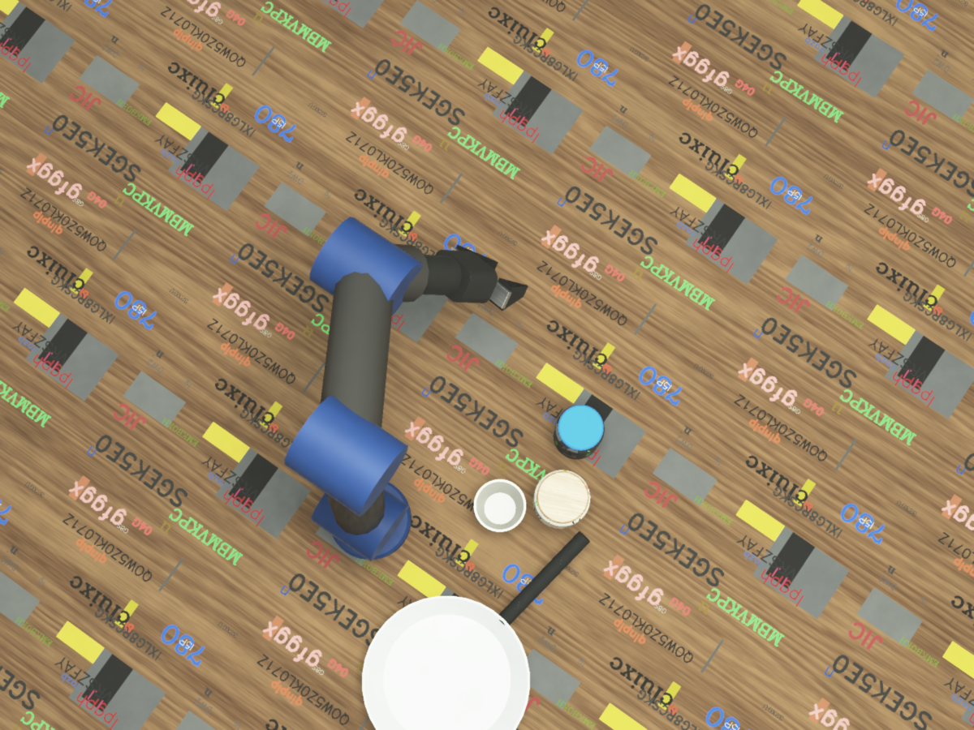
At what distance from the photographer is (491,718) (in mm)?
2073

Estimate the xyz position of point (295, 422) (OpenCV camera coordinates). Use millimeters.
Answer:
(-288, 87, 2147)

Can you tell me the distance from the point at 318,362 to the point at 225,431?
0.569ft

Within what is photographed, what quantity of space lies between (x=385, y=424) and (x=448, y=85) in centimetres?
53.9

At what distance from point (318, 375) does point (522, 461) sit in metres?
0.333

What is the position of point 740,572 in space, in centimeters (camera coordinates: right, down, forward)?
(37.3, 30.5, 210.6)

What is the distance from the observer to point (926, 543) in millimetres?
2109

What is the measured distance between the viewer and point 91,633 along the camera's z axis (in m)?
2.102

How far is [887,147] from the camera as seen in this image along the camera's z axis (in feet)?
7.232

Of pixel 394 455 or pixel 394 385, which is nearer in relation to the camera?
pixel 394 455

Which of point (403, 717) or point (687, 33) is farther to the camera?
point (687, 33)

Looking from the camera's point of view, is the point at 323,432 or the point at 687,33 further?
the point at 687,33

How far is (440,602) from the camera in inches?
81.45

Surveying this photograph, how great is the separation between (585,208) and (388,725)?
0.826 metres

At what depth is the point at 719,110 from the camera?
2216mm

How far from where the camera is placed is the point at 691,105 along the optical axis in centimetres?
221.8

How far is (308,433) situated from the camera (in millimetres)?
1499
